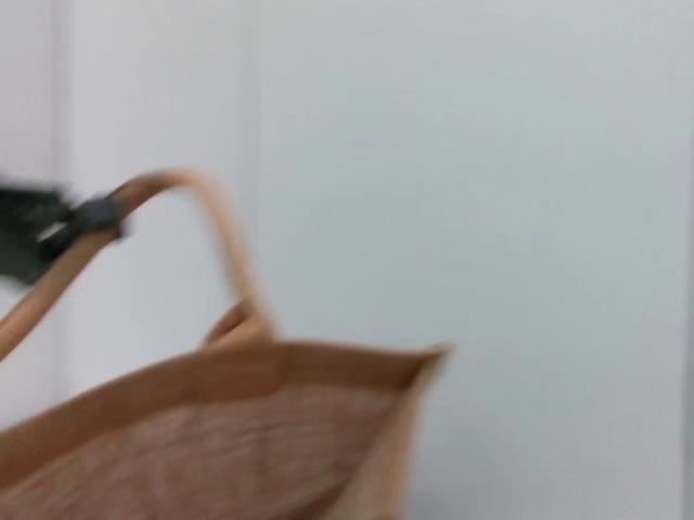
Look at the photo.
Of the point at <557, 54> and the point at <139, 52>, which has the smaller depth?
point at <557, 54>
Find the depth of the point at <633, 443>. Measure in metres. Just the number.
0.366
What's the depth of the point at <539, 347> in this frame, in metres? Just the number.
0.391
